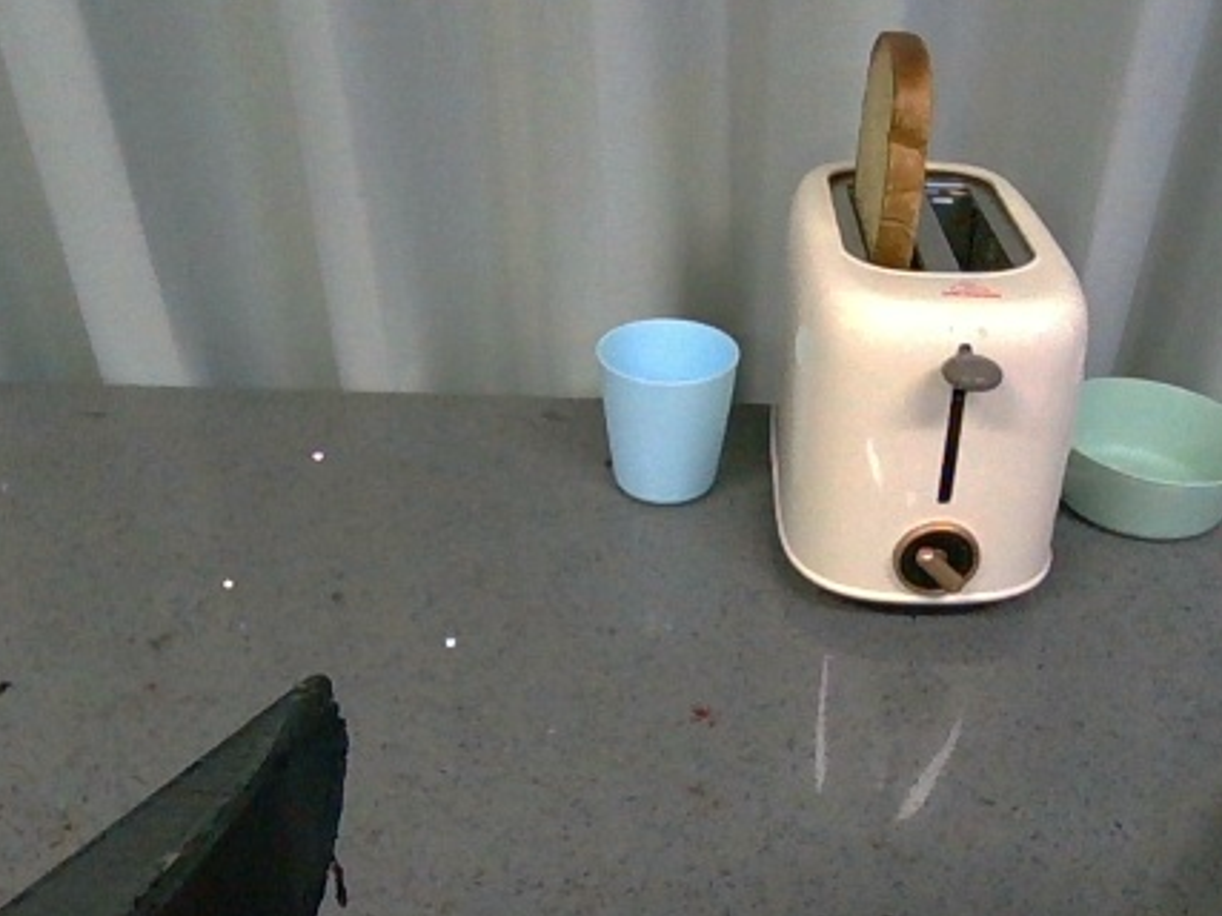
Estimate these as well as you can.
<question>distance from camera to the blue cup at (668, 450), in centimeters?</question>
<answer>About 61.3 centimeters.</answer>
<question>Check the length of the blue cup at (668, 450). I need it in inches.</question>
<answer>About 4.1 inches.</answer>
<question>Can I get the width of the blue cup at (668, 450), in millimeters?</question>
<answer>About 66 millimeters.</answer>
